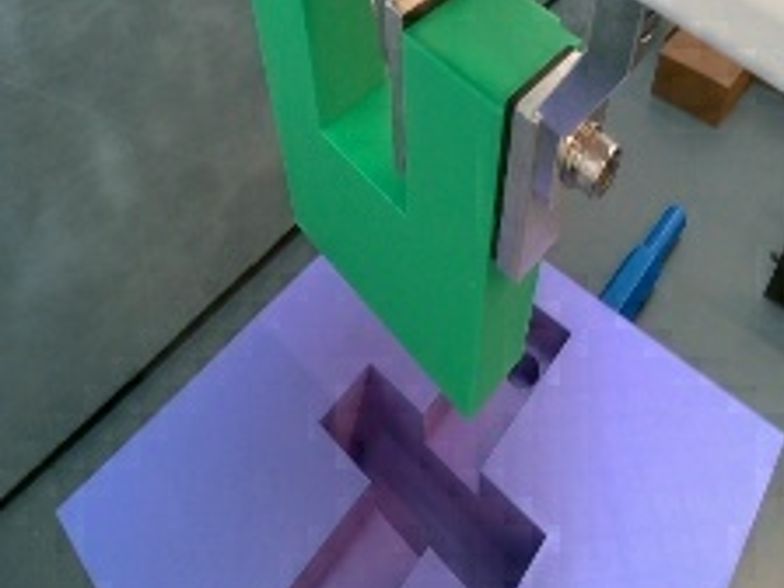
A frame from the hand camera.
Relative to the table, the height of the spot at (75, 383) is 1.8 centimetres.
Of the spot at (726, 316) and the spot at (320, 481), the spot at (320, 481) is higher.
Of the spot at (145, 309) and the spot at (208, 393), the spot at (208, 393) is higher.
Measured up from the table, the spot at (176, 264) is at 2.7 centimetres.
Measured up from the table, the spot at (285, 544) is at 5.3 centimetres.
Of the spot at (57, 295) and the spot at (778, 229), the spot at (778, 229) is lower.
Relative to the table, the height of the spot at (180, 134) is 6.5 centimetres.
